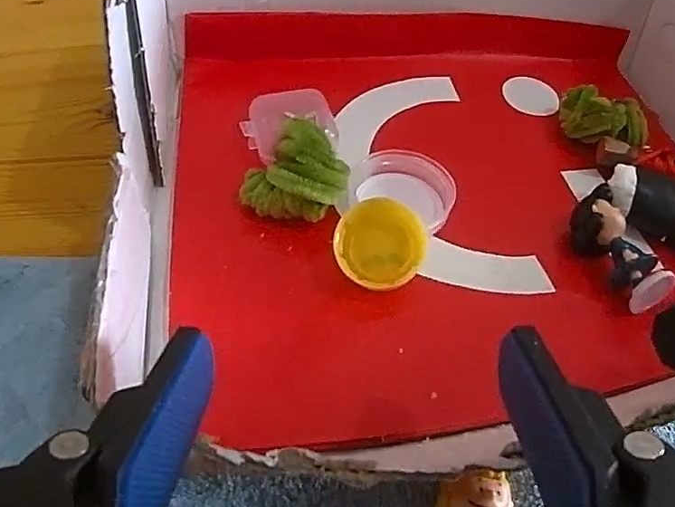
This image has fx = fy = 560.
Considering the location of the yellow cup located at column 381, row 243, what displacement along the camera's left/right, up/down and forward/back would the dark-haired figurine located at column 597, row 225 need to reach it? I need it in millimeters.
85 millimeters left / 4 millimeters down / 17 millimeters back
For grasp planning: is the width of the yellow cup less than 64 millimeters? Write 1 for yes and 0 for no.
1
